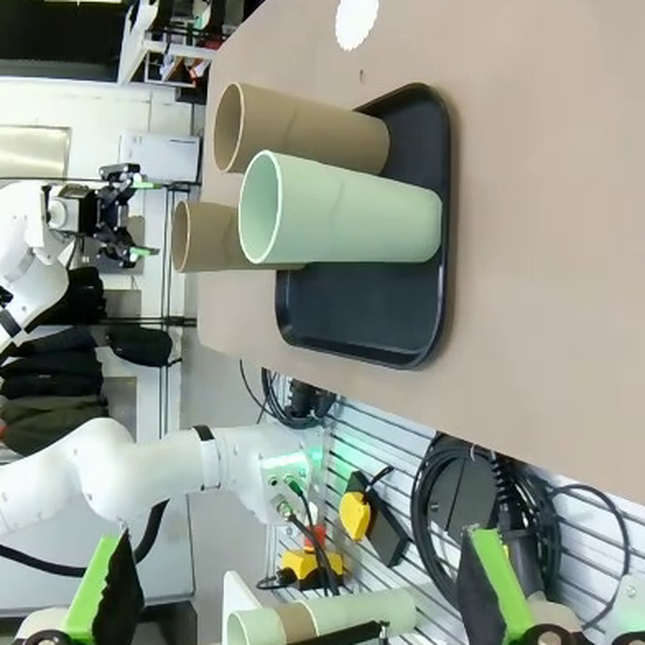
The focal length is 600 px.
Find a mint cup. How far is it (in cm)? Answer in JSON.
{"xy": [306, 211], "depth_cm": 41.9}
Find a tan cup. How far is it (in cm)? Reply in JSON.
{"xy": [255, 120], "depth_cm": 48.2}
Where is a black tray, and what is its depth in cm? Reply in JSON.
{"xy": [372, 311], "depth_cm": 59.4}
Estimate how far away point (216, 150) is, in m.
0.550
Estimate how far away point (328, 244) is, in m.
0.445
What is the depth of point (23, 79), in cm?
370.5
